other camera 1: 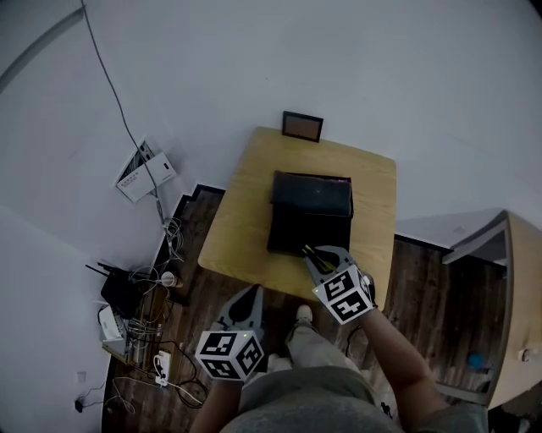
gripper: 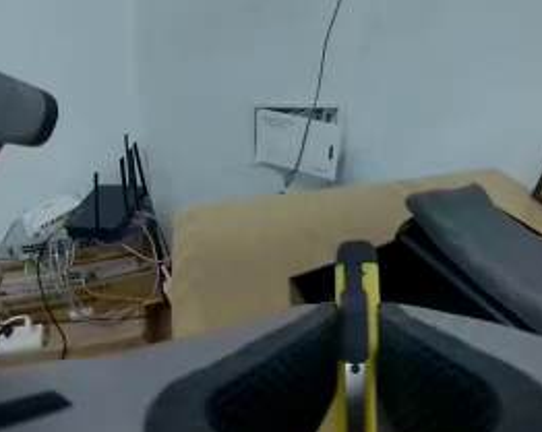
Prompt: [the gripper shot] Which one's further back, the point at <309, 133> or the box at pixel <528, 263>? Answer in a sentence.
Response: That's the point at <309, 133>.

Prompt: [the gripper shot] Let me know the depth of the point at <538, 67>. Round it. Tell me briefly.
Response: Approximately 38 cm.

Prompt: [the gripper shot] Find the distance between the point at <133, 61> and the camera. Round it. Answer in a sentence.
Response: The depth is 84 cm.

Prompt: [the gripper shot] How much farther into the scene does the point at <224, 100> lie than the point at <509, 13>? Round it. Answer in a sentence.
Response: Depth difference is 53 cm.

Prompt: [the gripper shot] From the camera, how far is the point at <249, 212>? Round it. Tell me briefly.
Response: About 43 cm from the camera.

